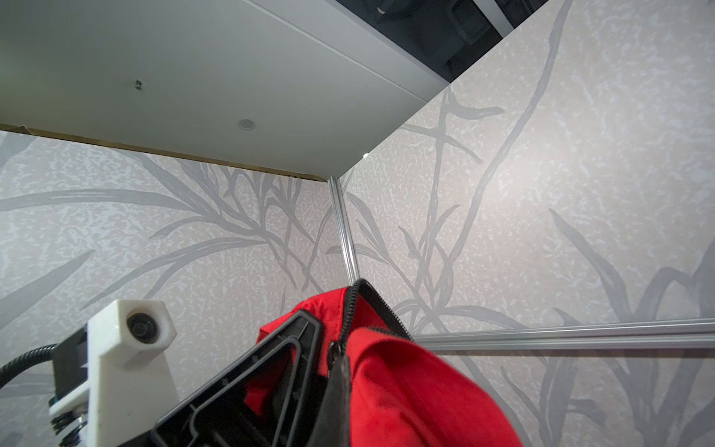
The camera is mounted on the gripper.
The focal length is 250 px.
Input: How far is the point at x=497, y=219 located from the point at x=212, y=21 (metres)? No need to be exact. Answer in a sentence.
Output: The straight-line distance between the point at x=497, y=219 and the point at x=212, y=21 is 1.71 meters.
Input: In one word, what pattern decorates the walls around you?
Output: Leaves
Input: Please estimate how far the point at x=105, y=180 lies from the point at x=255, y=431. Give it in metres. No need to be exact. Answer in a sentence.
Output: A straight line from the point at x=105, y=180 to the point at x=255, y=431 would be 0.67 meters long.
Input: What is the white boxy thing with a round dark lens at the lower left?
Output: It looks like a small camera in a white housing.
Input: Straight-line distance, the point at x=125, y=355 to the zipper near x=362, y=287 (metres)? No need to be exact. Answer in a sentence.
Output: The distance of the point at x=125, y=355 from the zipper near x=362, y=287 is about 0.13 meters.
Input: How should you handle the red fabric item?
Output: Grip gently, avoid snagging the zipper.
